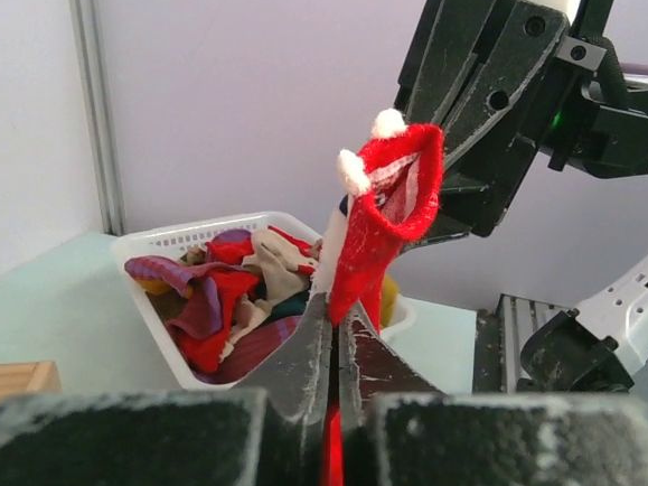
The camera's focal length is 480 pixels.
How far are the surface at (216, 176) and the surface at (161, 102) from each other?
Options: 7.9 cm | 15.2 cm
Answer: 15.2 cm
Give the depth of the surface at (429, 271) relative to the camera.
Options: 245.2 cm | 140.3 cm | 428.4 cm | 80.3 cm
Answer: 80.3 cm
i need the depth for the surface at (216, 176)
Options: 42.9 cm | 84.9 cm | 30.5 cm | 60.3 cm
Answer: 84.9 cm
